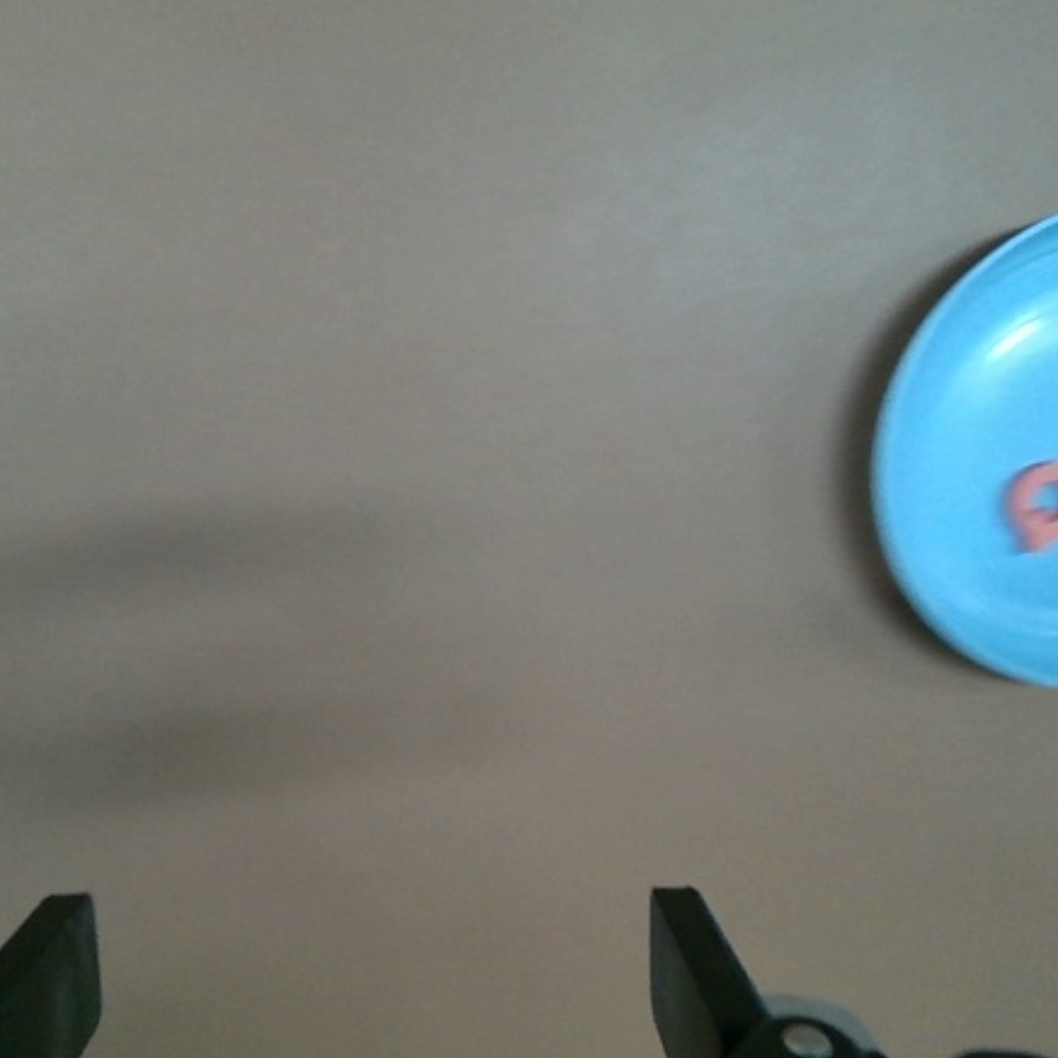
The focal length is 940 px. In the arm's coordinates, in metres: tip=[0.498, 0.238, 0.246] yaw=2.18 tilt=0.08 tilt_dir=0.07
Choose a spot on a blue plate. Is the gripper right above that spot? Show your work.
Blue plate: at (1044, 418)
Where the gripper would land: (430, 592)
Error right in the image ≈ 0.257 m
Error up in the image ≈ 0.073 m
Image right, in the arm's axes = (cos(yaw), sin(yaw)) = (cos(2.18), sin(2.18)) = (-0.572, 0.820)
Image up, in the arm's axes = (-sin(yaw), cos(yaw)) = (-0.820, -0.572)
Move = error right * image right + error up * image up = 0.257 * (-0.572, 0.820) + 0.073 * (-0.820, -0.572) = (-0.207, 0.169) m
New position = tip + move = (0.498, 0.238) + (-0.207, 0.169) = (0.291, 0.407) m
Distance to move = sqrt((-0.207)^2 + 0.169^2) = 0.267 m
Lined up (within 0.02 m)? 0.267 >= 0.02, so no
